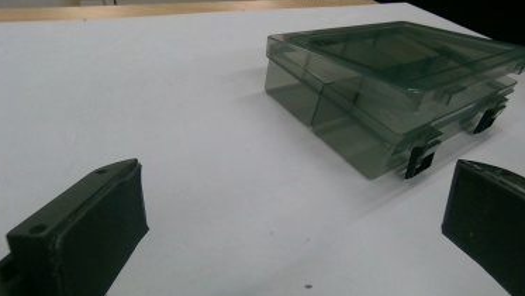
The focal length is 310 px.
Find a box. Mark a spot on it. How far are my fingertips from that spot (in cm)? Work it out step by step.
Where the fingertips would meet: pixel (288, 170), depth ≈ 11.2 cm
Box: pixel (393, 88), depth ≈ 17.1 cm
Ahead = object depth - fingertip depth = 17.1 - 11.2 = 5.9 cm
Right of the fingertips ≈ 6.4 cm
Down from the fingertips ≈ -4.5 cm
Total distance = √(ahead² + right² + down²) = √(5.9² + 6.4² + (-4.5)²) = 9.8 cm
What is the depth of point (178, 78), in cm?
26.7
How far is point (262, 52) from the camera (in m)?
0.332
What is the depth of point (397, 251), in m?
0.171
